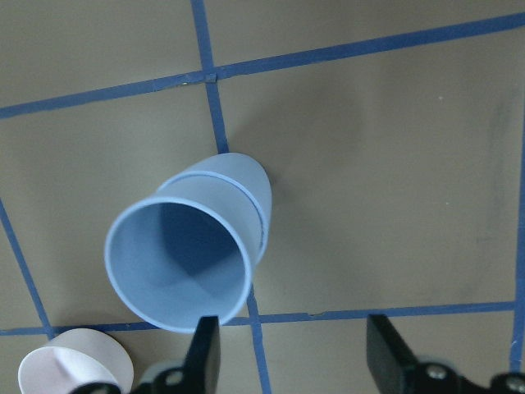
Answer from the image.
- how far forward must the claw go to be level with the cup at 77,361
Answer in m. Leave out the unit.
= 0.256
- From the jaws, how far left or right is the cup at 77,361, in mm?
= 228 left
